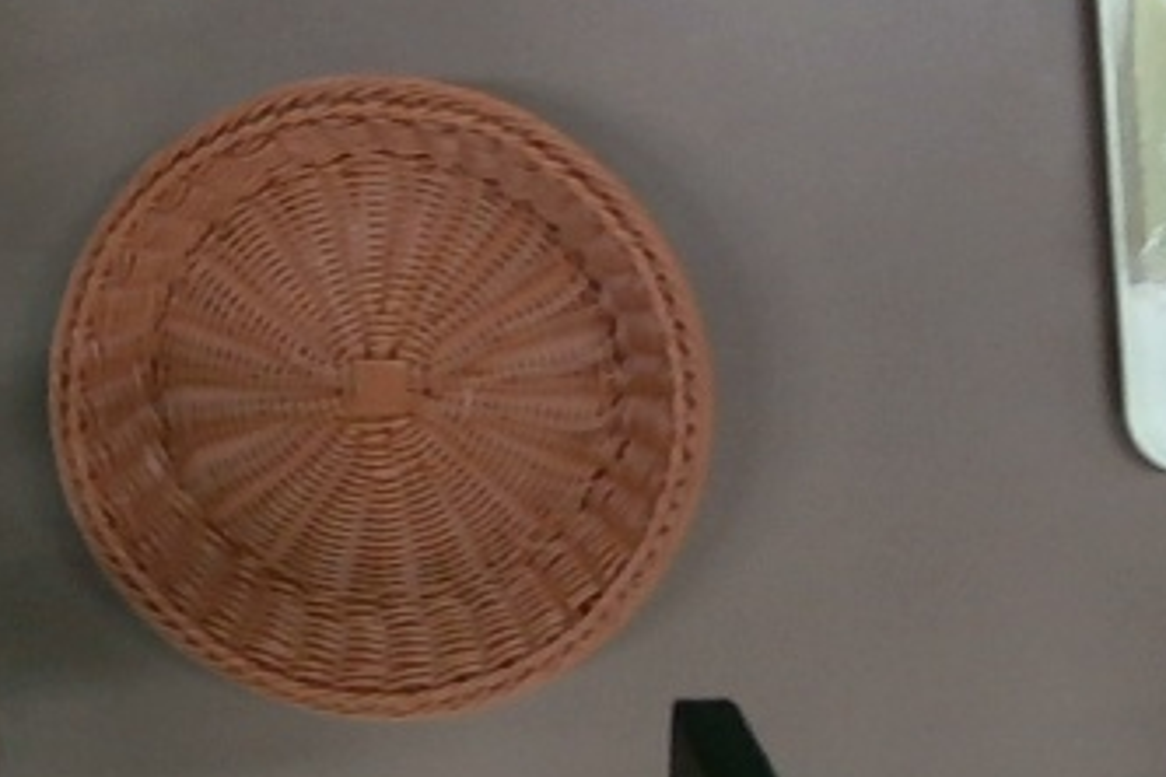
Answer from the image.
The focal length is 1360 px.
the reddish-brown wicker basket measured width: 29.1 centimetres
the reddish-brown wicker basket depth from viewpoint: 64.2 centimetres
